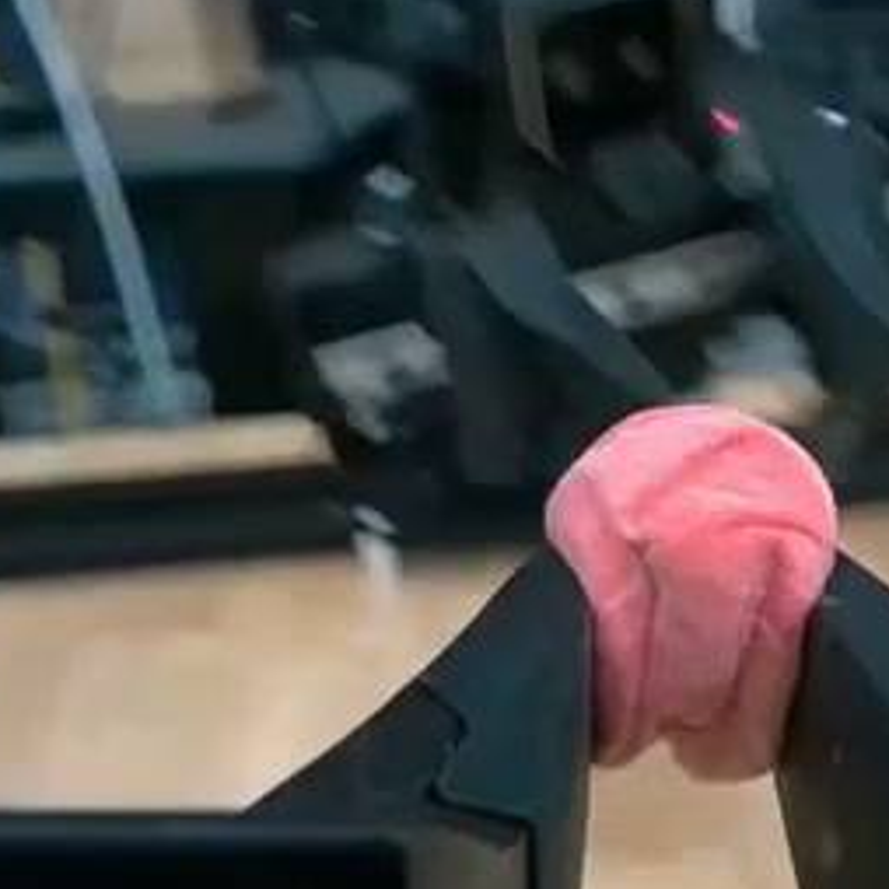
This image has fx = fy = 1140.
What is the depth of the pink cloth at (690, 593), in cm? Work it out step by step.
Real size ≈ 1.9 cm
Edges: (586, 593), (820, 593)
Size in pixels = 820 − 586 = 234 px
Depth = focal length × real size ÷ size in pixels = 1140 × 1.9 ÷ 234 = 9.3 cm
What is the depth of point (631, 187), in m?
0.303
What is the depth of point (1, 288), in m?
2.151
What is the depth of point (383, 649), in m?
0.443
